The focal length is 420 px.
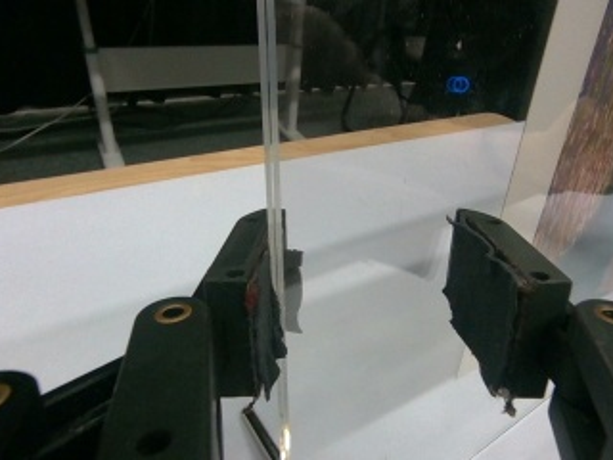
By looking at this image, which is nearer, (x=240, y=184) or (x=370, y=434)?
(x=370, y=434)

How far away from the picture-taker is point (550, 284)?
0.229 ft

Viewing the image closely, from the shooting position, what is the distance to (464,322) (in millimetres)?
94

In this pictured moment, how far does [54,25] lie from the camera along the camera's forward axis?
166.0 cm

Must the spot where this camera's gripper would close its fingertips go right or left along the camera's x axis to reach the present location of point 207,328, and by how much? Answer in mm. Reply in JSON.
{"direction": "left", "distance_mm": 32}

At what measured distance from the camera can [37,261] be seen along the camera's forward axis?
259 millimetres

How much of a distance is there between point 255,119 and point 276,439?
198.0 cm

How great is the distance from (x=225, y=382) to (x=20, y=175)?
171.0 centimetres

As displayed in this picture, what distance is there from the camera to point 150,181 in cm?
37.5

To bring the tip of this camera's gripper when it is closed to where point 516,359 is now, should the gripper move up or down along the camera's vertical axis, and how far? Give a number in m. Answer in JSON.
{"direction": "down", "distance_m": 0.022}

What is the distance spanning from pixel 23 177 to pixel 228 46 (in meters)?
0.865

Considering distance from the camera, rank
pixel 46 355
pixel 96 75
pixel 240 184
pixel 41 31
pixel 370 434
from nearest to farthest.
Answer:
pixel 370 434 < pixel 46 355 < pixel 240 184 < pixel 96 75 < pixel 41 31

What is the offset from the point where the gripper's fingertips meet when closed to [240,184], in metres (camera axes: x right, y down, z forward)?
(-0.071, -0.040, 0.244)

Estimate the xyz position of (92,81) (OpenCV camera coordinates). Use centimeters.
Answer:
(-71.8, -50.1, 143.7)

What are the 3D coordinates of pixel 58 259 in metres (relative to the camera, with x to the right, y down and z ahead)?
(-0.151, 0.018, 0.261)

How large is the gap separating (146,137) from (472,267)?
6.175 ft

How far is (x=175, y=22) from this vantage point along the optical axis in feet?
5.668

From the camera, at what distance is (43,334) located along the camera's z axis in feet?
0.713

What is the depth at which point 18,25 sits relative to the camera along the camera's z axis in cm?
161.1

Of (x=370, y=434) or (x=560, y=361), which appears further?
(x=370, y=434)

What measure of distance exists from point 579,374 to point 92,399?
76 mm

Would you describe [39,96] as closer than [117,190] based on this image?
No

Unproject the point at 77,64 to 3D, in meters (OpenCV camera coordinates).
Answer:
(-0.945, -0.687, 1.769)

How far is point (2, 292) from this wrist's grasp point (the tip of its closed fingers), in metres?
0.225

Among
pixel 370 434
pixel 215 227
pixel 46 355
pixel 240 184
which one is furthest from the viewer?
pixel 240 184

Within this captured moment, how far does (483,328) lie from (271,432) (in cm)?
13.1

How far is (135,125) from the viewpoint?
6.110 feet
